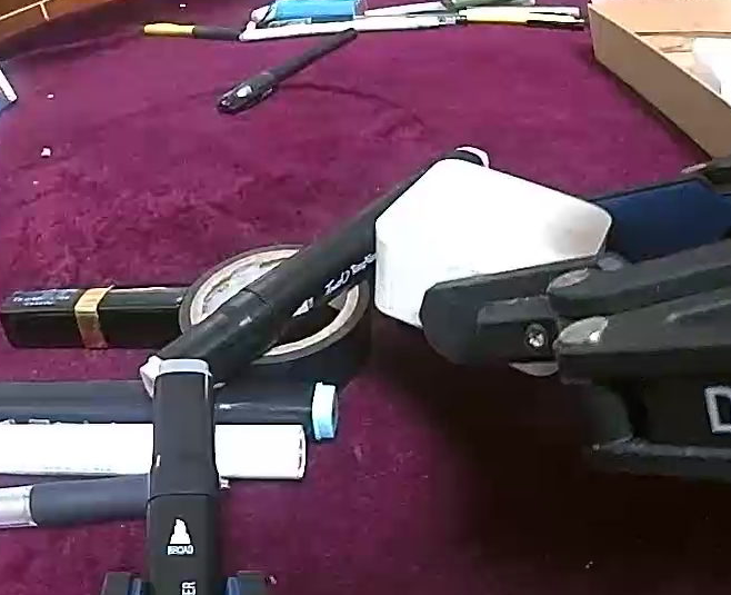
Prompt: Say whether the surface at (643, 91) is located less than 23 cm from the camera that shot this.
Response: no

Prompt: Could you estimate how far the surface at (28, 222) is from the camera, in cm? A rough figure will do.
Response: 30 cm

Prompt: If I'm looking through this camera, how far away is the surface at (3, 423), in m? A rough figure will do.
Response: 0.18 m

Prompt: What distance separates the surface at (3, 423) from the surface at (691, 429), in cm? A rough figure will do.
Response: 18 cm

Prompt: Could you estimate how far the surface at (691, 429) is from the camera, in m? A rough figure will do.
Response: 0.08 m

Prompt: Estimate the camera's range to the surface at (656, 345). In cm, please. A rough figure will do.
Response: 8 cm

